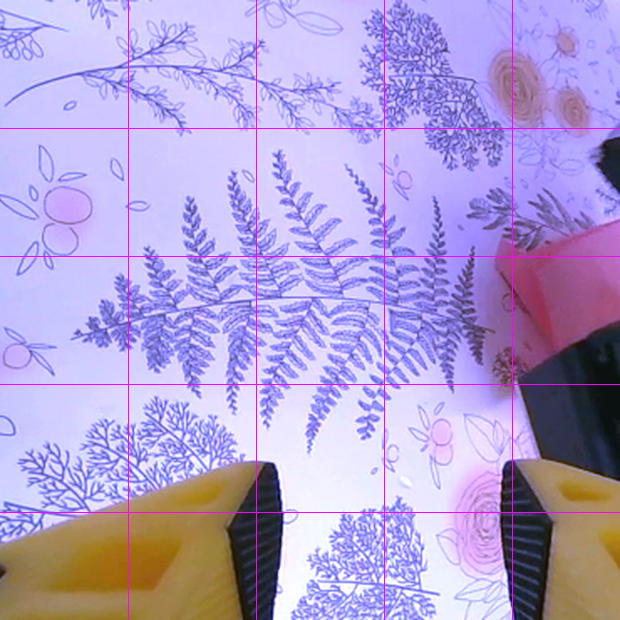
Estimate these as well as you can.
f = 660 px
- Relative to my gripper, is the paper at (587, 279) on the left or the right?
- right
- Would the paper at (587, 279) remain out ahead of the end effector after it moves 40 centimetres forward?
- nope
